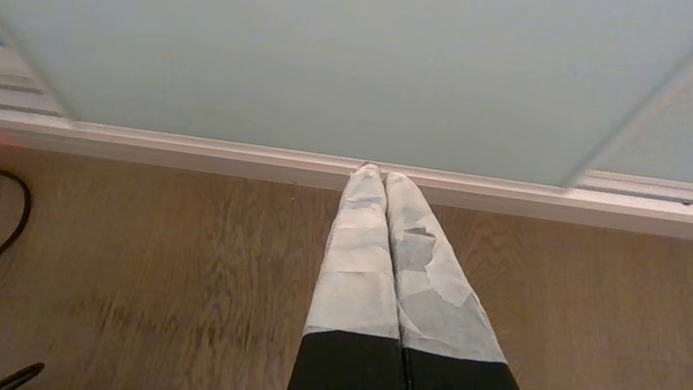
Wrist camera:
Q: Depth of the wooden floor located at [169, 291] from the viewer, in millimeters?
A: Close to 719 millimeters.
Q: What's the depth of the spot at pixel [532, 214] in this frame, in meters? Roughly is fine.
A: It's 0.82 meters away.
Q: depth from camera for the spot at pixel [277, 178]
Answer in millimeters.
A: 816 millimeters from the camera.
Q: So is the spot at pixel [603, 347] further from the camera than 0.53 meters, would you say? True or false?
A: true
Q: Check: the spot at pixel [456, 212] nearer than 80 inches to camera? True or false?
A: true
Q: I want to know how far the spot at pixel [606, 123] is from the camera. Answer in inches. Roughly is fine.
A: It's 24 inches away.
